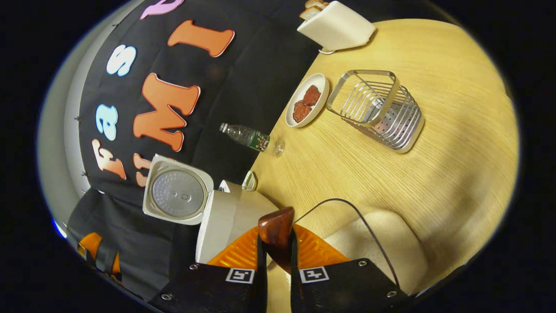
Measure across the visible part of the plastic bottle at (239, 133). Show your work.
True size ~ 15.5 cm
Opposite edges: (220, 125), (267, 145)
Apparent size = sqrt((267 - 220)**2 + (145 - 125)**2) = 51 px
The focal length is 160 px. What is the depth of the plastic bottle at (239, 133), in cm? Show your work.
Distance from the camera = focal length * true size / apparent size = 160 * 15.5 / 51 = 48.6 cm
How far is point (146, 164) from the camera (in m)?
0.682
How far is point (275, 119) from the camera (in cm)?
70.9
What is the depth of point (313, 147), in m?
0.386
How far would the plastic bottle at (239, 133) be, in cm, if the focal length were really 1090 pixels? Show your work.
Distance from the camera = focal length * true size / apparent size = 1090 * 15.5 / 51 = 331.3 cm
